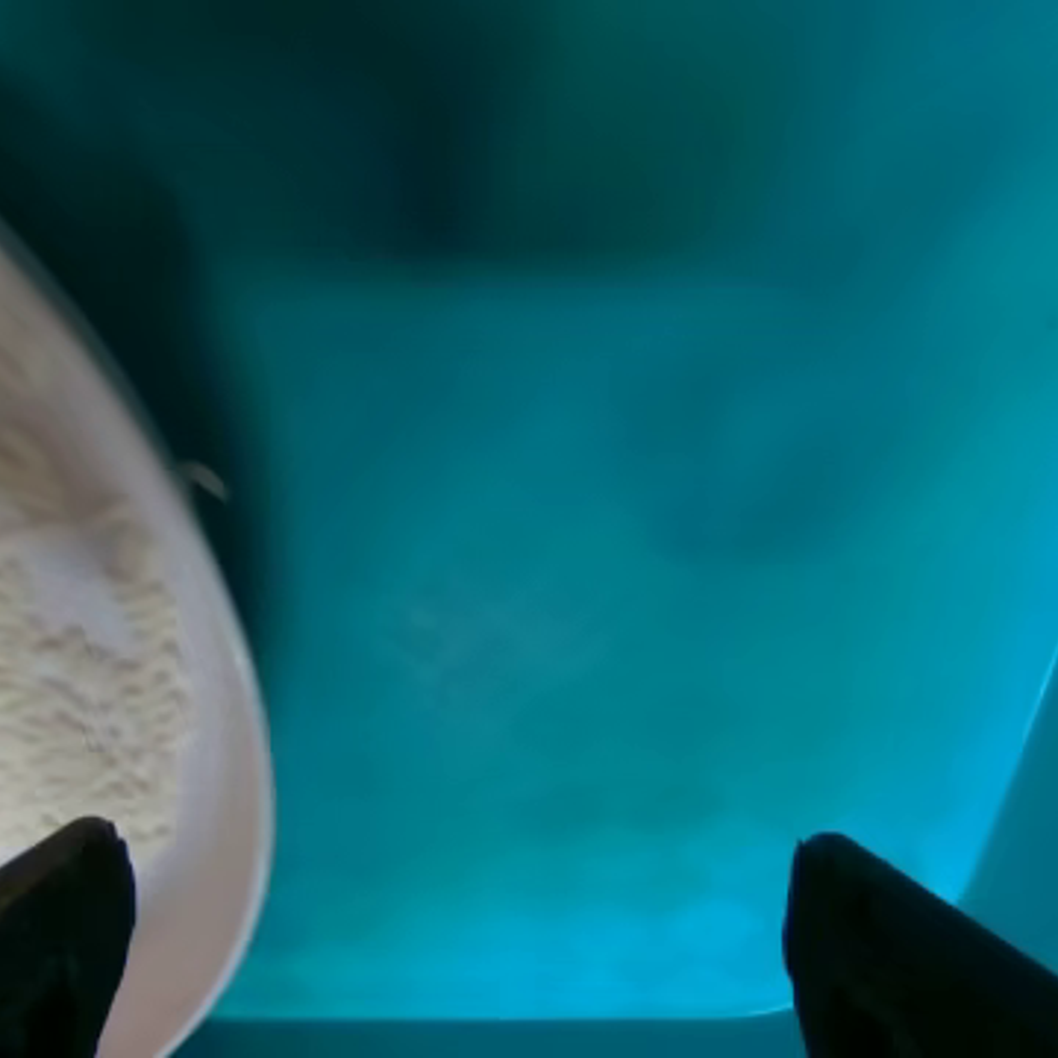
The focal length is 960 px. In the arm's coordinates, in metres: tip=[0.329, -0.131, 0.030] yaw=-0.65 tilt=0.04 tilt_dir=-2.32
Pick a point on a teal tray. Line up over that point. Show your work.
Teal tray: pixel (762, 357)
Spot straight below the gripper: (455, 672)
Offset right in the picture ≈ 0.032 m
Offset up in the picture ≈ 0.043 m
Picture right, in the arm's axes = (cos(yaw), sin(yaw)) = (cos(-0.65), sin(-0.65)) = (0.796, -0.605)
Picture up, in the arm's axes = (-sin(yaw), cos(yaw)) = (0.605, 0.796)
Move = offset right · picture right + offset up · picture up = 0.032 · (0.796, -0.605) + 0.043 · (0.605, 0.796) = (0.051, 0.015) m
Target = tip + move = (0.329, -0.131) + (0.051, 0.015) = (0.380, -0.116) m
Distance to move = √(0.051² + 0.015²) = 0.053 m
Lined up already (within 0.02 m)? 0.053 ≥ 0.02, so no
